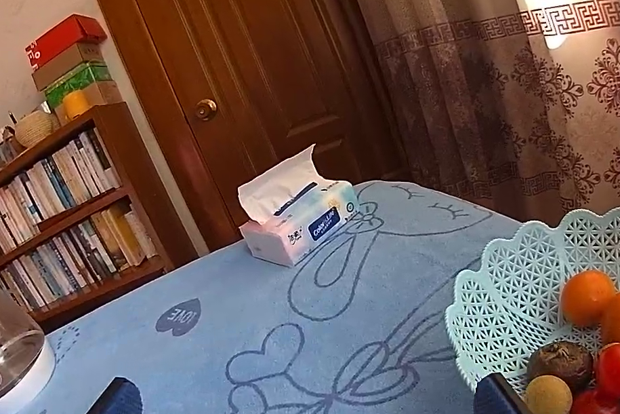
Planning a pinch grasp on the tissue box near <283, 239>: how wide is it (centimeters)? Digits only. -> 6
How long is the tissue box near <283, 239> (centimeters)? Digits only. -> 15
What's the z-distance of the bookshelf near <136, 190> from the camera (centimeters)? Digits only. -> 122
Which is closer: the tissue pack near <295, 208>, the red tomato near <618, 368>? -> red tomato
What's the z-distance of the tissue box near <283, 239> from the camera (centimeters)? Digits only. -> 47
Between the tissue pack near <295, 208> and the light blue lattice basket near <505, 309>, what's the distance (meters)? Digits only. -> 0.30
